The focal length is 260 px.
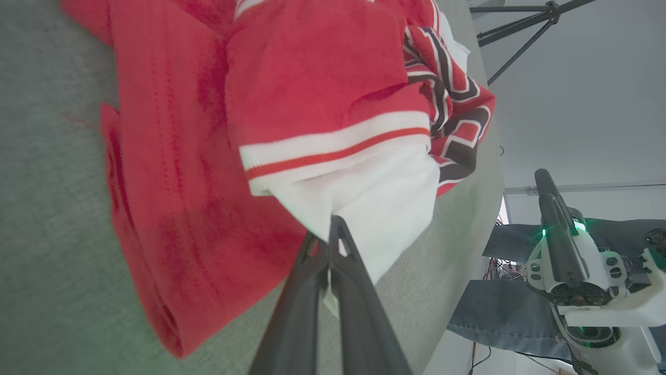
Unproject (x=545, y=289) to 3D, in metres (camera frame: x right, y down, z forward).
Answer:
(0.199, 0.103, 0.229)

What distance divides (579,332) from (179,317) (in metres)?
0.353

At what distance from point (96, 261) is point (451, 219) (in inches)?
12.46

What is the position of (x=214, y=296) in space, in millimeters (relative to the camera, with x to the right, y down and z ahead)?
(-52, 53, 114)

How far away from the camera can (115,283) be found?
96 millimetres

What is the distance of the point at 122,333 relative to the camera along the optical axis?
9.5cm

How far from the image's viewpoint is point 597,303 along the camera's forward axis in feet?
0.687

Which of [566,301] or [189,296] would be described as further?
[566,301]

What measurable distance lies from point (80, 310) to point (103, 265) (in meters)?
0.017

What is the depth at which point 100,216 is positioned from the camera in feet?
0.309

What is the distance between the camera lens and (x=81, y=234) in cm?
9.0

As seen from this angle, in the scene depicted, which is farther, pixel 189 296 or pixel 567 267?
pixel 567 267

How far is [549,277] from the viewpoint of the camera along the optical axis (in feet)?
0.747

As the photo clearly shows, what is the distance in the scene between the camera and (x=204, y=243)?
0.363 feet

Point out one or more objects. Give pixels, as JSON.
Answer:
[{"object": "tripod", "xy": [514, 28]}]

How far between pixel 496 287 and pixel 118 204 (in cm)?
73.0

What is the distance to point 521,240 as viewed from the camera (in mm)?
704

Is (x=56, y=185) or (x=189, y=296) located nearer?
(x=56, y=185)
